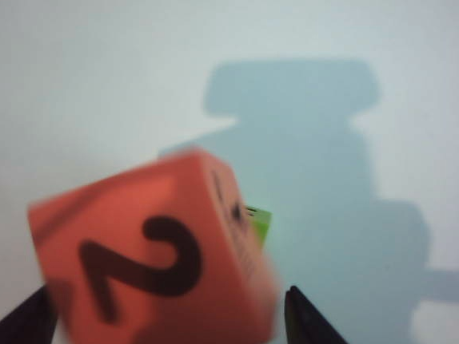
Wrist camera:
is the green block located at (x=261, y=217) sitting to the right of the fingers? Reply YES or NO.
YES
Toward which side of the frame must the orange block located at (x=153, y=263) be moved to get to the green block located at (x=261, y=217)? Say left or right.
right
Is advancing the gripper 2 inches enough to take its fingertips past the green block located at (x=261, y=217)? Reply YES or NO.
NO
From where the camera sits, is the orange block located at (x=153, y=263) closer or farther than the green block located at (x=261, y=217)?
closer
